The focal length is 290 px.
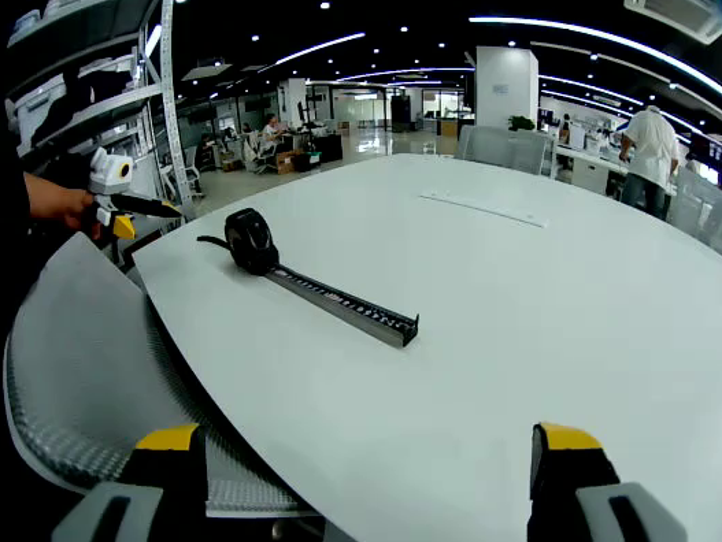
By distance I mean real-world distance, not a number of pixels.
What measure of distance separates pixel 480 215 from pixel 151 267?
26.19 inches

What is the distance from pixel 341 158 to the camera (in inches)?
193.11

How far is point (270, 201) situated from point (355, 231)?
0.332 metres

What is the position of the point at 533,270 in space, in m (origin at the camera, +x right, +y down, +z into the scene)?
(0.246, -0.005, 0.361)

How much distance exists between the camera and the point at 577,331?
24.9 cm

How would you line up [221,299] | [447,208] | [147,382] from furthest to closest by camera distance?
[447,208], [221,299], [147,382]

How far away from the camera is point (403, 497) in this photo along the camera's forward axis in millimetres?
141

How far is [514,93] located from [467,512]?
552.6 cm

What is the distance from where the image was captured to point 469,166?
100.6cm

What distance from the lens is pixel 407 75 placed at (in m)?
5.298

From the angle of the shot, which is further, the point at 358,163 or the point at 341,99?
the point at 341,99

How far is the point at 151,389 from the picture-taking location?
0.205 metres

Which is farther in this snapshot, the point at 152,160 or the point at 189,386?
the point at 152,160

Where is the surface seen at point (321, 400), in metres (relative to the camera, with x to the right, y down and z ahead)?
(-0.033, 0.103, 0.214)

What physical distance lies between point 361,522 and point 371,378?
4.79 inches

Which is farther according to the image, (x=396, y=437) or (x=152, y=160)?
(x=152, y=160)

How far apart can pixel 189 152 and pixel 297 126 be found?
90.91 inches

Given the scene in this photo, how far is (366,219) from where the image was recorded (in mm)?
544

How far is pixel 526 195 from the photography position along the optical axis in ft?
2.273

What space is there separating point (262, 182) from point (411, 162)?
365.7 cm

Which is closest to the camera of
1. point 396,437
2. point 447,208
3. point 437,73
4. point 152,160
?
point 396,437

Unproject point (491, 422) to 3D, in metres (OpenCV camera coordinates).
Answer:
(0.099, 0.114, 0.182)

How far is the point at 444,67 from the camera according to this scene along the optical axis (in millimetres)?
4943
